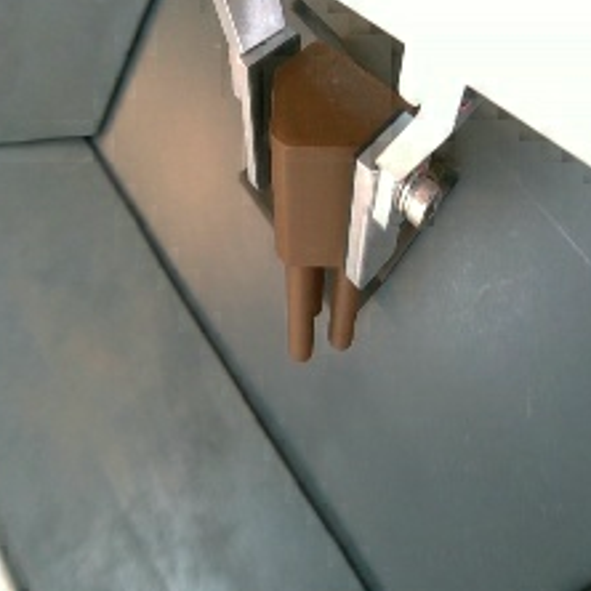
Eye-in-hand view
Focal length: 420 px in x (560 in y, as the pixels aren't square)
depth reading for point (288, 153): 11.4 centimetres
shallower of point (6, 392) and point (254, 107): point (254, 107)
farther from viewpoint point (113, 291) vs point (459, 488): point (113, 291)
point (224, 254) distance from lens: 38.1 centimetres
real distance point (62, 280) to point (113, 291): 4.8 centimetres
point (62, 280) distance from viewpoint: 39.1 centimetres
